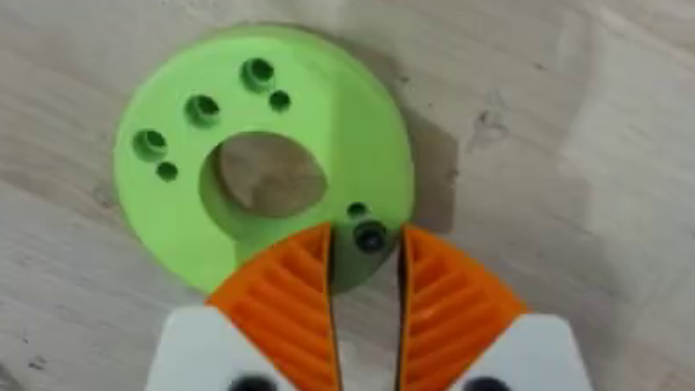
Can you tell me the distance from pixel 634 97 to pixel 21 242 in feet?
0.67

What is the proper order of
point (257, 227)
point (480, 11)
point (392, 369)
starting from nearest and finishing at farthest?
1. point (480, 11)
2. point (257, 227)
3. point (392, 369)

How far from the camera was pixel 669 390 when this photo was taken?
241 millimetres

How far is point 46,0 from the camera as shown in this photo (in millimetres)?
187

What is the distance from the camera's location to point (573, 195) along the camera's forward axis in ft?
0.68

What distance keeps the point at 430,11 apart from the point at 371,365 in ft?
0.42

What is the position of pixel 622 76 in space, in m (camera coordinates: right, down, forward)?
(0.081, -0.035, 0.192)

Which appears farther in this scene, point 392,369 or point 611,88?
point 392,369

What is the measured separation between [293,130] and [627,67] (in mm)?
100

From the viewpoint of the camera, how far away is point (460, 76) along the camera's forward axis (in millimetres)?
193

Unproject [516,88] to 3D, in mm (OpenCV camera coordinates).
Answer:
(50, -32, 194)

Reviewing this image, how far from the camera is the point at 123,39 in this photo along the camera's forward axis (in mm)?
191

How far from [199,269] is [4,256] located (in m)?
0.07

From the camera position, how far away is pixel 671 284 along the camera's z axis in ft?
0.73

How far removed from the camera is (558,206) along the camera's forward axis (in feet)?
0.69

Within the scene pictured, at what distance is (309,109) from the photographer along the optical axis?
190 mm

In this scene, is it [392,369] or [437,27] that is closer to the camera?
[437,27]

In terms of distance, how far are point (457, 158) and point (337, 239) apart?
0.04 meters

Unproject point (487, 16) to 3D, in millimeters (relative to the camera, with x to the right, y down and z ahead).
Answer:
(39, -51, 186)

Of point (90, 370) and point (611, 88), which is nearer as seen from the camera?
point (611, 88)

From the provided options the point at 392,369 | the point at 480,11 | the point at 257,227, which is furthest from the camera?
the point at 392,369

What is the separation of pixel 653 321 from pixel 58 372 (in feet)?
0.72

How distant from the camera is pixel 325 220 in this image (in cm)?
20.2
